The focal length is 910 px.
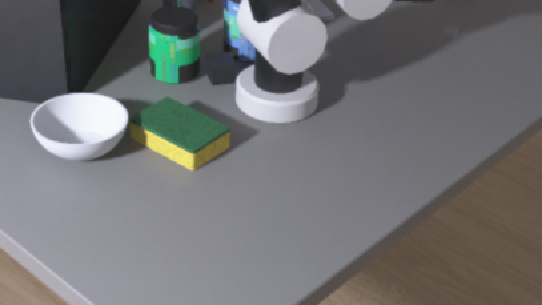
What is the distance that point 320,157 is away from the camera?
47.01 inches

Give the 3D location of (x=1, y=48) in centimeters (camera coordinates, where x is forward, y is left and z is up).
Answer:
(122.1, 35.4, 13.7)

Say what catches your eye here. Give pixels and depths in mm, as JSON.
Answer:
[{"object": "sponge", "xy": [180, 132], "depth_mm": 1167}, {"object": "bowl", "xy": [79, 125], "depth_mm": 1207}]

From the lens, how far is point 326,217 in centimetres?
109.4

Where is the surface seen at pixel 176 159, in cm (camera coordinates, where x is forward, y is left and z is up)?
(116.3, 12.0, -0.8)

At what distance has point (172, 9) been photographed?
1.307 meters

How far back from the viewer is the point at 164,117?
1192 mm

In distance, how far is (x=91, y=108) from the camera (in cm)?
120.9

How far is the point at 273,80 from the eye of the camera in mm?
1239

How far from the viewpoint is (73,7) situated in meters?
1.211

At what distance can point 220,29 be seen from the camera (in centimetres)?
146.5
